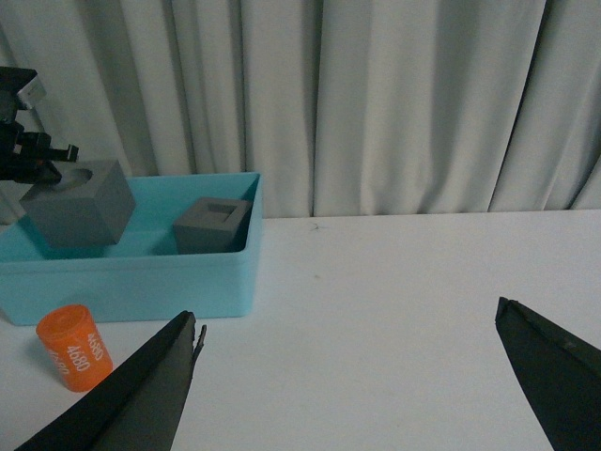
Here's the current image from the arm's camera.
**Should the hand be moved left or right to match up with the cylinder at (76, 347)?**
Going by the photo, left.

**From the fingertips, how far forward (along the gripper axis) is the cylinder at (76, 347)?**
About 175 millimeters.

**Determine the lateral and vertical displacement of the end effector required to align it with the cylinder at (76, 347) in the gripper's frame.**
Move the gripper 224 millimeters to the left and 206 millimeters down.

